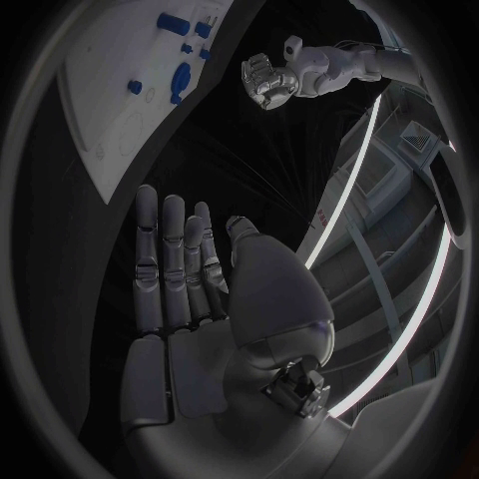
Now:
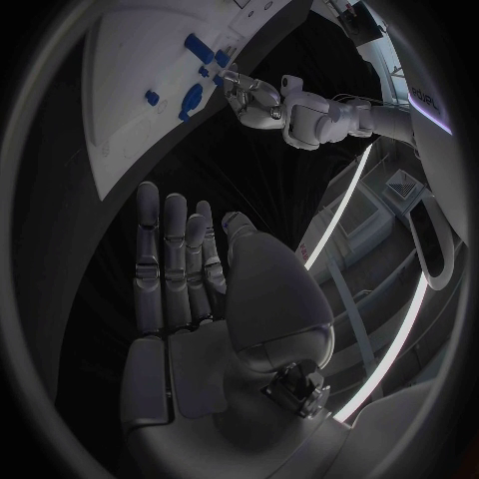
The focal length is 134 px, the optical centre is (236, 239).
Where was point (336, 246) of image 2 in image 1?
[355, 208]
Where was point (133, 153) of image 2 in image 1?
[129, 148]
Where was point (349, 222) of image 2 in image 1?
[367, 180]
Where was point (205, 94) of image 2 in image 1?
[193, 71]
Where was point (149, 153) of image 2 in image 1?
[147, 145]
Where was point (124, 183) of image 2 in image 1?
[127, 181]
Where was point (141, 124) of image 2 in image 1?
[131, 117]
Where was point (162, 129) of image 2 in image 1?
[155, 117]
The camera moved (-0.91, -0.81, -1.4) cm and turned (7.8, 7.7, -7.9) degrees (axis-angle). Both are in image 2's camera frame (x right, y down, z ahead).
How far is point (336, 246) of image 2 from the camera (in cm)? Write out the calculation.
In image 1: (355, 208)
Lens distortion: too large to triangulate
Estimated depth ≈ 169.6 cm
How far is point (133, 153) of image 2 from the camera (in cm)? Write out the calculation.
In image 1: (129, 148)
Lens distortion: too large to triangulate
Estimated depth ≈ 17.5 cm
